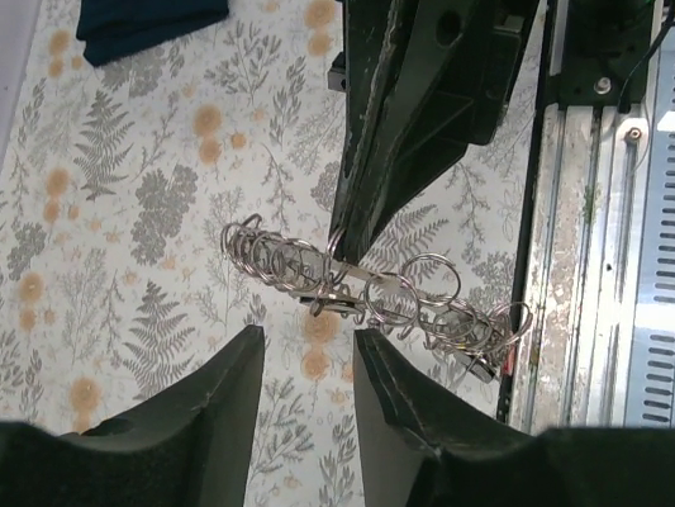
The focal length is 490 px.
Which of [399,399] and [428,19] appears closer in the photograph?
[399,399]

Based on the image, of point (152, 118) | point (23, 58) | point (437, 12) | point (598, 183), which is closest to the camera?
point (437, 12)

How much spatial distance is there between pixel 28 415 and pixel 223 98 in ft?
1.532

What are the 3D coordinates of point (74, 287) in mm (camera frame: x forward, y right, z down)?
(612, -337, 43)

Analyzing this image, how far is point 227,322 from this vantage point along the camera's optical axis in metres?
0.538

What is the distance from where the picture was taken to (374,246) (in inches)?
19.93

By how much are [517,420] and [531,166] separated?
235 mm

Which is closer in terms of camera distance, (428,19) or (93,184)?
(428,19)

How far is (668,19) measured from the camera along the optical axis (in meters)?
0.467

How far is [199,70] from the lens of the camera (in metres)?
0.616

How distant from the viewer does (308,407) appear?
493mm

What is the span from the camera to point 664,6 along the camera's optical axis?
472 millimetres

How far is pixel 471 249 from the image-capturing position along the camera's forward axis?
18.78 inches

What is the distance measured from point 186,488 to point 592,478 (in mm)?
54

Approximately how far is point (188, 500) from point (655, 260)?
46.8 centimetres

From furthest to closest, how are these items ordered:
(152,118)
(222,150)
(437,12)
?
(152,118)
(222,150)
(437,12)

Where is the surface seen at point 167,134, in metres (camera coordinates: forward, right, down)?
(0.612, -0.212, -0.147)

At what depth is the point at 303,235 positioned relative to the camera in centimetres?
53.2

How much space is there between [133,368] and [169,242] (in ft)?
0.504

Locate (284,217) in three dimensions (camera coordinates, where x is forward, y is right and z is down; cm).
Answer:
(54.3, -5.9, -3.9)

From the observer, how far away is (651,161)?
446 mm

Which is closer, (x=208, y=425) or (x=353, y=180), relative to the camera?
(x=208, y=425)

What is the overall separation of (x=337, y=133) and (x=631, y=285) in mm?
319
